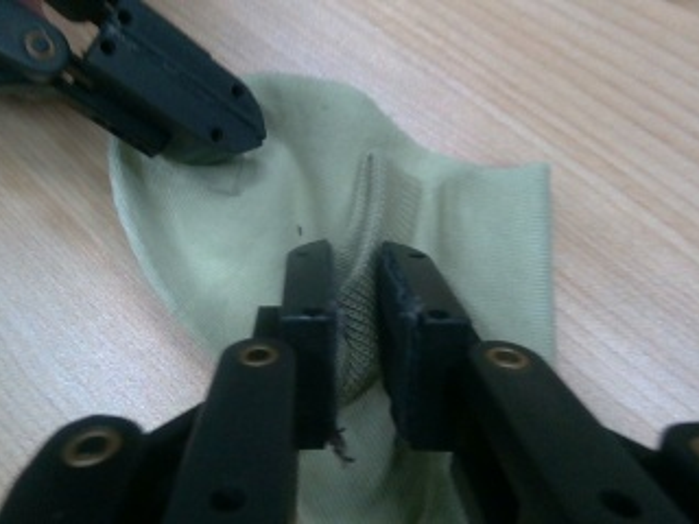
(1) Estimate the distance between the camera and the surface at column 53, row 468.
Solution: I'd say 5.0 cm.
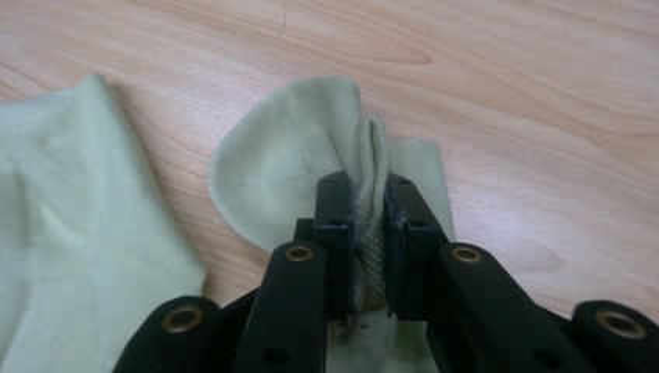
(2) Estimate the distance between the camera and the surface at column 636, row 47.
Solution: I'd say 14.6 cm.
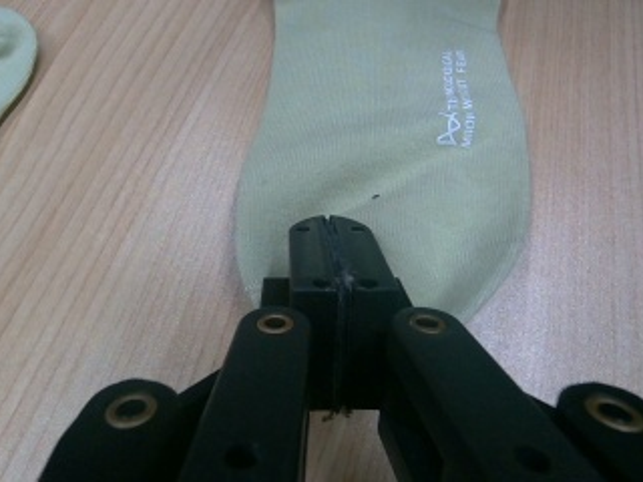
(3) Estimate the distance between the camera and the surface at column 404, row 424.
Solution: I'd say 7.0 cm.
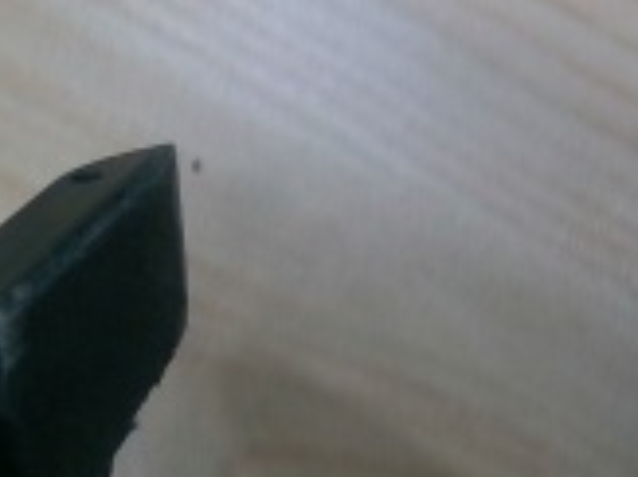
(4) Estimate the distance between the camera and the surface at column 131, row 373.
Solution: I'd say 8.5 cm.
